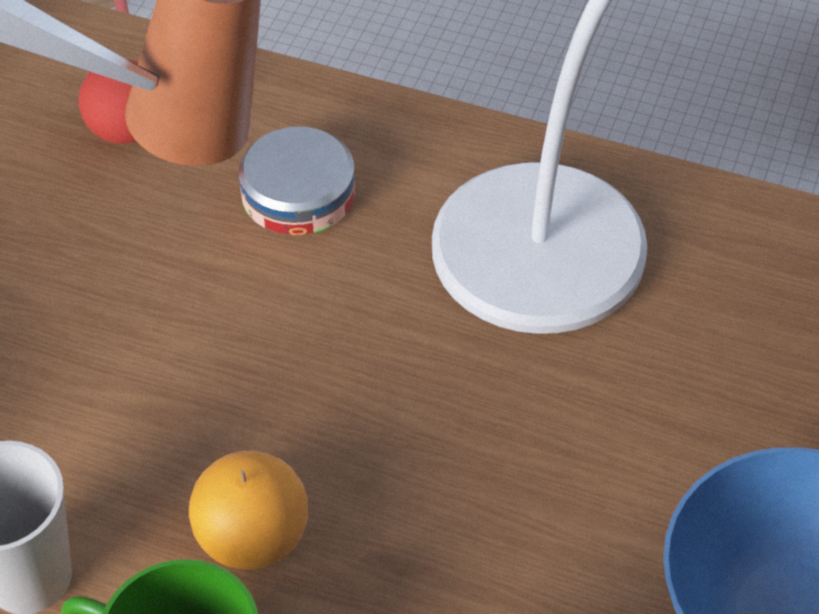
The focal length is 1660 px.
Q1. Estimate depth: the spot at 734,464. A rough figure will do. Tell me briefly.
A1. Roughly 1033 mm.

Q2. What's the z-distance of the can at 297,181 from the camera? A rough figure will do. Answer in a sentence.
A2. The can at 297,181 sits about 1211 mm away.

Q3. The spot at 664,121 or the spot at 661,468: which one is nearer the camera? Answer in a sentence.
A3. The spot at 661,468 is nearer.

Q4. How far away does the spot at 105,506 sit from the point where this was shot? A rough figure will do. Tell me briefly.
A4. 1083 mm, roughly.

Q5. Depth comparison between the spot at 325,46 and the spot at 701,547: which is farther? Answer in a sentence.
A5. The spot at 325,46 is more distant.

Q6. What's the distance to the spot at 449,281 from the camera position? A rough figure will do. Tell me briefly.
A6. 1178 mm.

